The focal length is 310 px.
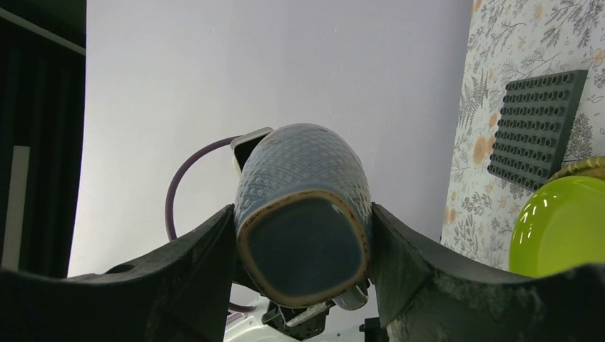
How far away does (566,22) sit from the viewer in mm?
328

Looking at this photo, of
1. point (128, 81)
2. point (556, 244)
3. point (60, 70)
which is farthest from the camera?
point (60, 70)

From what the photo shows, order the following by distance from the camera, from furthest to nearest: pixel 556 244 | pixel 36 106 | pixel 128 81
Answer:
pixel 36 106, pixel 128 81, pixel 556 244

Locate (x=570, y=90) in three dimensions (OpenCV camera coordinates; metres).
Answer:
(0.258, -0.082, 0.297)

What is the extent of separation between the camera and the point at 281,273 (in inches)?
4.28

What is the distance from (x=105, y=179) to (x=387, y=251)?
89.5cm

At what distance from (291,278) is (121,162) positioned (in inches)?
33.21

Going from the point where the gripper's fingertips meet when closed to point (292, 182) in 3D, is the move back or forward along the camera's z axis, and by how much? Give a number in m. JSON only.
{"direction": "back", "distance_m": 0.044}

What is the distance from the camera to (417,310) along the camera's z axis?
8.2 centimetres

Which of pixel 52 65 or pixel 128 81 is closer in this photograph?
pixel 128 81

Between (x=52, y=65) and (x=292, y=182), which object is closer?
(x=292, y=182)

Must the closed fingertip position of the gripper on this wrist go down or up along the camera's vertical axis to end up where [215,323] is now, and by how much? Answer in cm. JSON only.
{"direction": "down", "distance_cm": 3.4}

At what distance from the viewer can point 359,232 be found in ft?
0.344

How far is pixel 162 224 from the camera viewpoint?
0.794 meters

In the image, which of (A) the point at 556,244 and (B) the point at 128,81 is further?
(B) the point at 128,81

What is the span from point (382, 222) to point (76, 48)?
8.017ft

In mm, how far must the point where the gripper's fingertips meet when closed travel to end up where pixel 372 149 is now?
604

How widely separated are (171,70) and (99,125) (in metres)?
0.246

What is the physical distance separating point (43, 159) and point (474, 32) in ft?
7.241

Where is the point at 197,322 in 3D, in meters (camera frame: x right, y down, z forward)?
(-0.032, 0.043, 0.089)

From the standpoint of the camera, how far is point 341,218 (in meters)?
0.103

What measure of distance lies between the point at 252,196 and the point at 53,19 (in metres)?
2.179

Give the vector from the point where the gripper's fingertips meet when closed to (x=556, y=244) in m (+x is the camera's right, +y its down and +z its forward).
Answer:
(0.229, 0.045, 0.127)

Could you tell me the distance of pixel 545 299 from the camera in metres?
0.041

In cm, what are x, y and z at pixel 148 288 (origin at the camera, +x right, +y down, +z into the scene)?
(-3.2, 2.4, 6.3)

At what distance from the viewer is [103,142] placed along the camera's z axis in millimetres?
806

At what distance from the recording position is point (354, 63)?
72.7 cm
